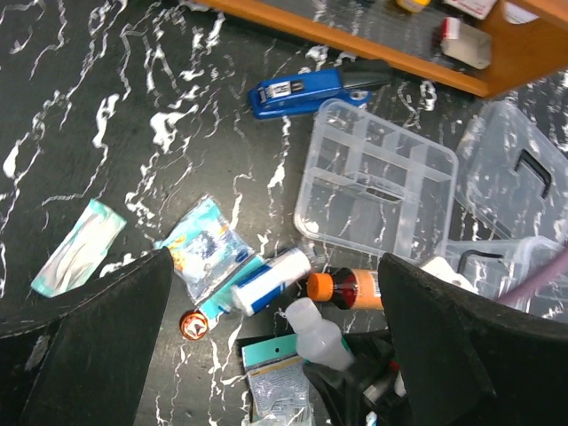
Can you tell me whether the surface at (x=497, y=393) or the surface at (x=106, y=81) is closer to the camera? The surface at (x=497, y=393).
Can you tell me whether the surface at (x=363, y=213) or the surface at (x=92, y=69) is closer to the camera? The surface at (x=92, y=69).
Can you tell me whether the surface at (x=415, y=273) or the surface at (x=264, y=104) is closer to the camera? The surface at (x=415, y=273).
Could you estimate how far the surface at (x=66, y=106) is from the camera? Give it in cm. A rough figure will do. 31 cm.
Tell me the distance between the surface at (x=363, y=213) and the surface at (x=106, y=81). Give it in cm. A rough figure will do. 30 cm.
